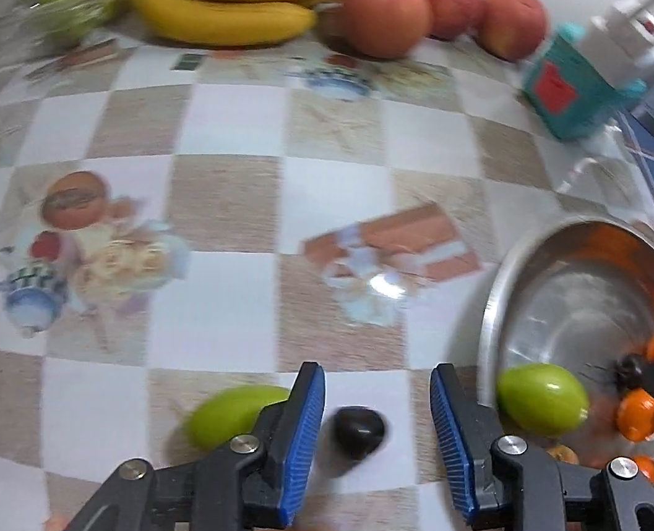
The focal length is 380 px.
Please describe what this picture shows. The picture shows a two-fingered gripper with blue pads over a checkered tablecloth, with a green oval item and a dark rounded item near its fingers, a metal bowl of colourful produce-like items to the right, and fruit including a banana in the background.
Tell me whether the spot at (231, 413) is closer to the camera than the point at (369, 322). yep
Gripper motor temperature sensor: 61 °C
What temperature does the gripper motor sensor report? 61 °C
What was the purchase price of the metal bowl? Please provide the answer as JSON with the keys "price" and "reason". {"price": null, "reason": "The price cannot be determined from the photo."}
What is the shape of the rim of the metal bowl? Round
